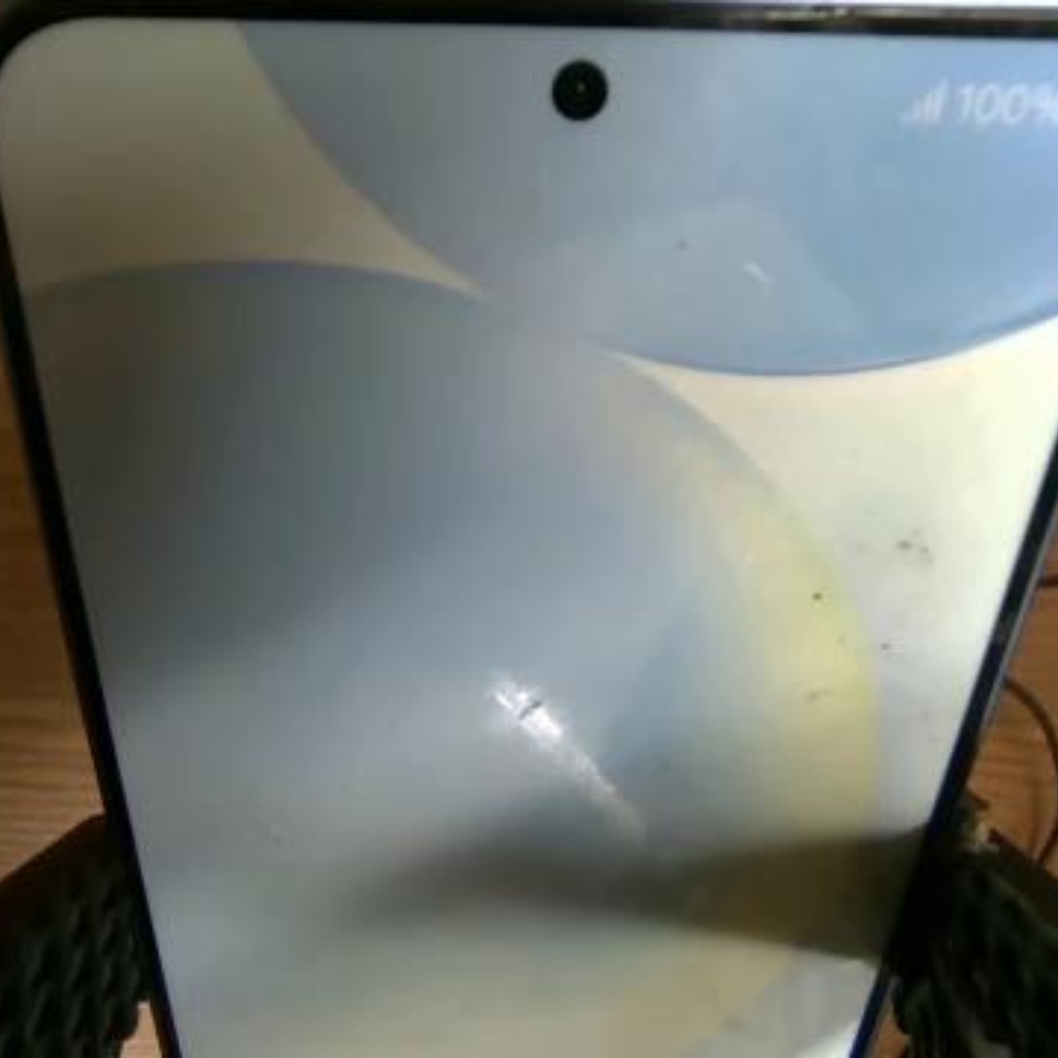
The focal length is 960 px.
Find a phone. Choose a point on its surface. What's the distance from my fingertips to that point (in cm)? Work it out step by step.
Where the fingertips would meet: at (476, 869), depth ≈ 9.5 cm
Phone: at (562, 318), depth ≈ 6.3 cm
Ahead = object depth - fingertip depth = 6.3 - 9.5 = -3.2 cm
Right of the fingertips ≈ 0.6 cm
Down from the fingertips ≈ -4.8 cm
Distance = sqrt(ahead^2 + right^2 + down^2) = sqrt((-3.2)^2 + 0.6^2 + (-4.8)^2) = 5.8 cm
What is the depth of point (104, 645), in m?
0.075
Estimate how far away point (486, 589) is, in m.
0.073
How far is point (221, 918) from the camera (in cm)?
9.0
